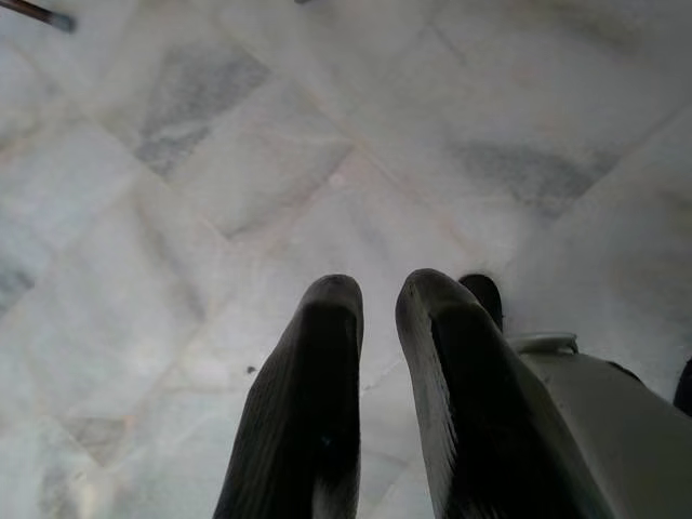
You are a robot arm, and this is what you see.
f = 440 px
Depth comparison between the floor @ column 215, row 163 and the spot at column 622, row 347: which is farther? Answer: the floor @ column 215, row 163
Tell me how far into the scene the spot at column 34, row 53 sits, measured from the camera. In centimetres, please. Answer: 80.7 cm
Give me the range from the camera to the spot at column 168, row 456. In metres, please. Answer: 0.735 m
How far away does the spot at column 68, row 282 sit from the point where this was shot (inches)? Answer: 30.5 in
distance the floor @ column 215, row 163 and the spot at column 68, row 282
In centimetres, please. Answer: 35.3 cm
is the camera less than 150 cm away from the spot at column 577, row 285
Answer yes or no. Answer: yes
